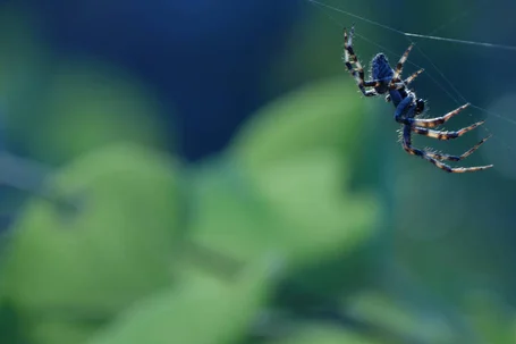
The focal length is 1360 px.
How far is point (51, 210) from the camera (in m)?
0.30
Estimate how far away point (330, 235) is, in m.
0.29
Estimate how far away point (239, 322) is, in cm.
27.6
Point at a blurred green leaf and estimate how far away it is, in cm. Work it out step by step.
Pixel: (289, 182)
Edge pixels: (228, 252), (360, 100)
Apparent size = sqrt((360 - 228)^2 + (252 - 100)^2) = 201 px
Actual size ≈ 4.5 cm
Depth = focal length * actual size / apparent size = 1360 * 4.5 / 201 = 30.4 cm
